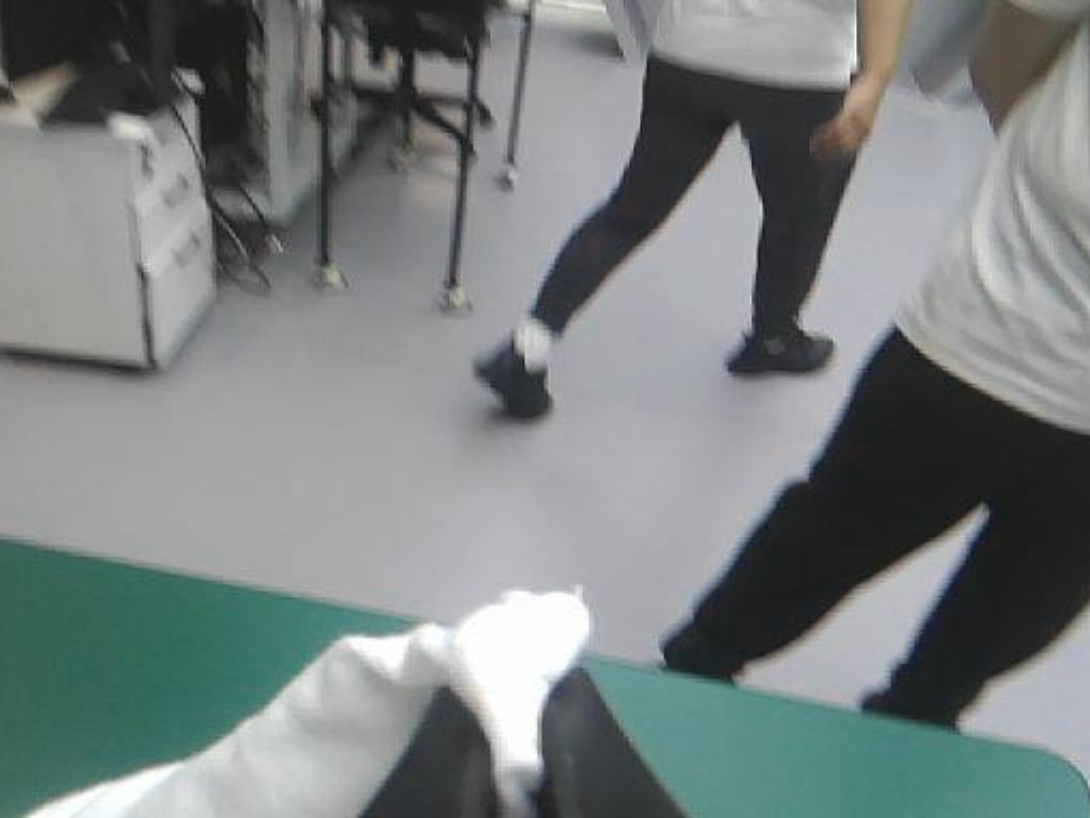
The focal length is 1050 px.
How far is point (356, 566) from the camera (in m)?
1.876
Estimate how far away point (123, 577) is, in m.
0.800
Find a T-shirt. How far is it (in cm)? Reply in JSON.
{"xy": [799, 43], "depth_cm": 173.2}
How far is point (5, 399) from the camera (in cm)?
216.4
